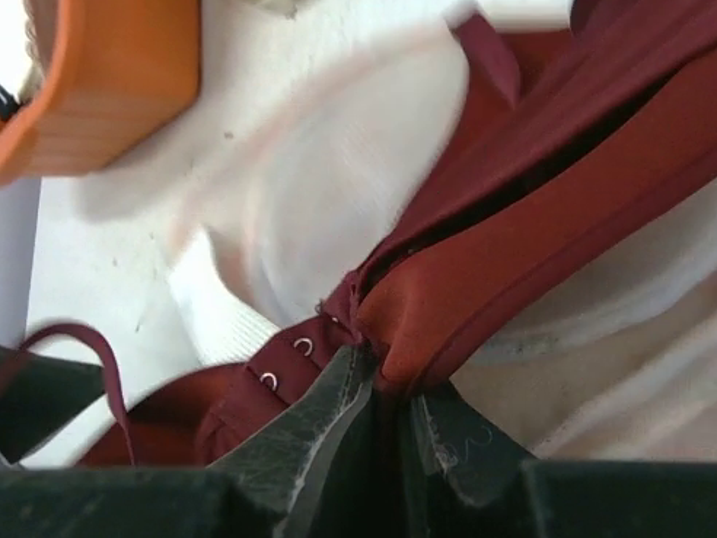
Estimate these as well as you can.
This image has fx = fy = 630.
Q1. The surface at column 335, row 484 is how far from the surface at column 319, row 503?
A1. Around 1.5 cm, point to point.

Q2. By what amount is the surface at column 102, row 229 deeper than the surface at column 494, row 478?
A2. Around 51.4 cm deeper.

Q3. In this picture, how far from the camera is the surface at column 319, row 503?
A3. The surface at column 319, row 503 sits about 6.4 cm away.

Q4. What's the depth to the surface at column 335, row 484?
A4. Around 7.8 cm.

Q5. Compute the depth of the surface at column 159, row 47 in camera coordinates.
A5. That's 43.3 cm.

Q6. How much farther off is the surface at column 29, row 123 than the surface at column 599, row 360?
A6. About 19.1 cm.

